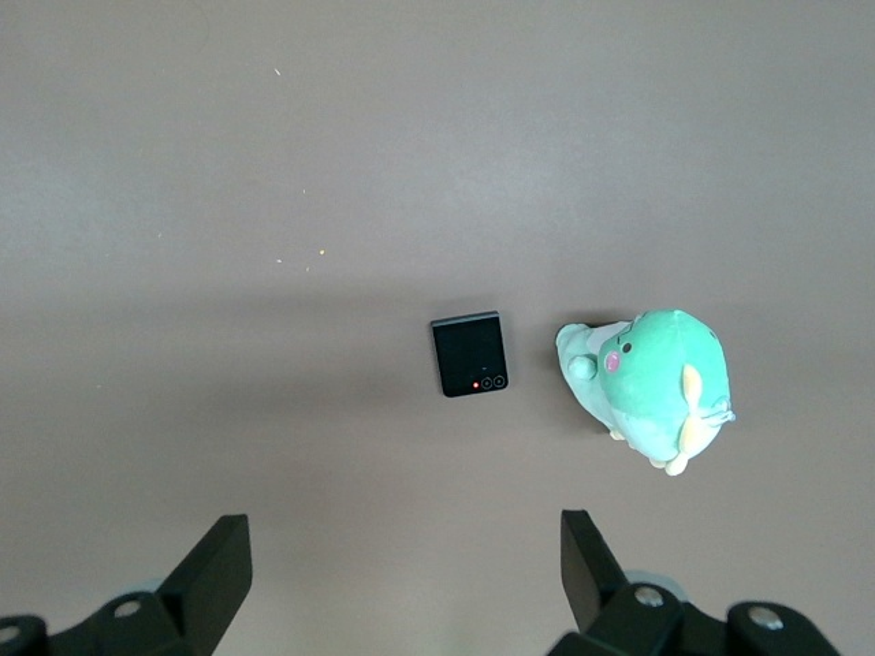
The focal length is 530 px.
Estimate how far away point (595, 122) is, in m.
0.52
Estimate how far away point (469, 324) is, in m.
0.54
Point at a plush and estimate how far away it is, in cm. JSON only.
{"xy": [648, 375], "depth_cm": 39.0}
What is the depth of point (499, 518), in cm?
59.8
